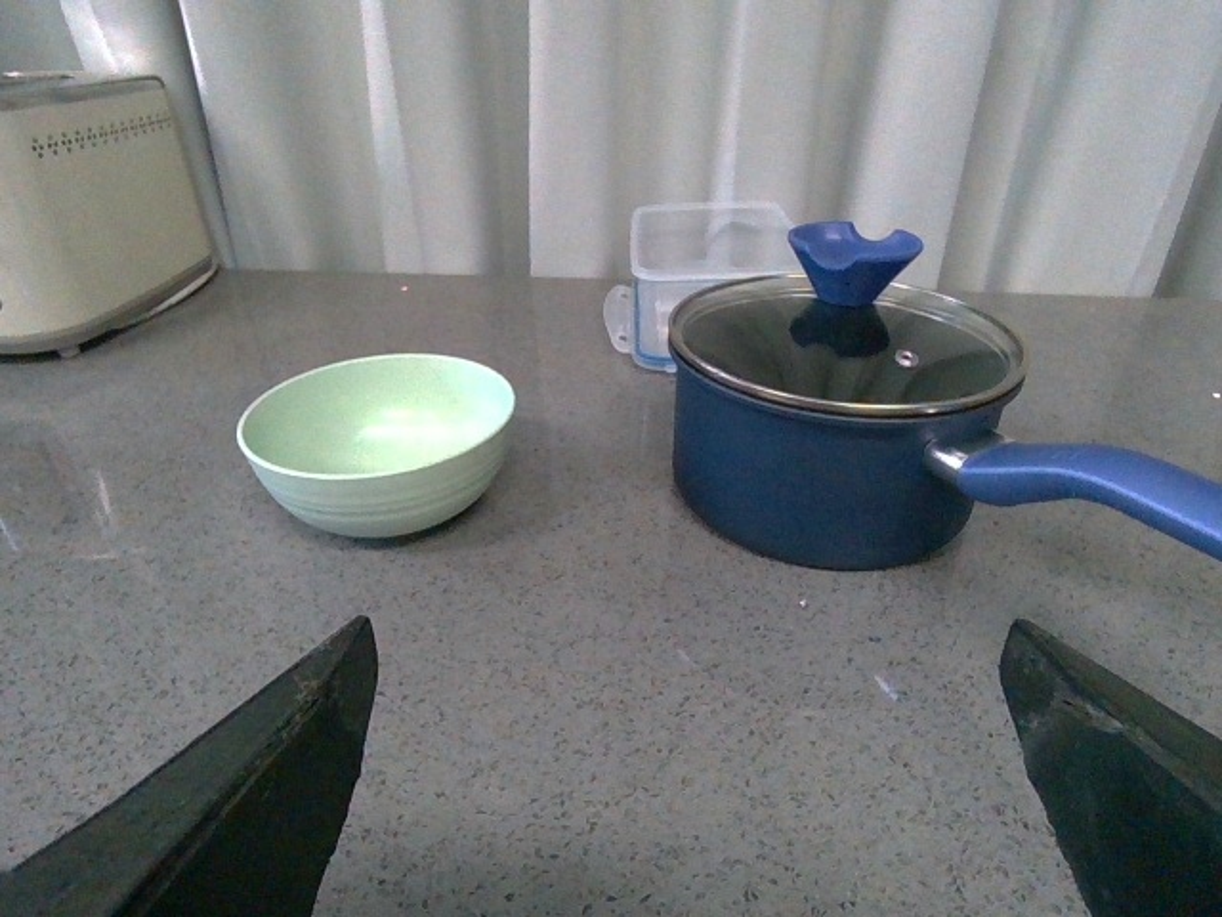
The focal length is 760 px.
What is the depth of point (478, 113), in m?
0.69
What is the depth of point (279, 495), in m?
0.35
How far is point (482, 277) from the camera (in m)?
0.77
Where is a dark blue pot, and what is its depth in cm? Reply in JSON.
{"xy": [844, 423], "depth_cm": 31.2}
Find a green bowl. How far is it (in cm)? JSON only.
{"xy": [377, 440], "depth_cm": 43.6}
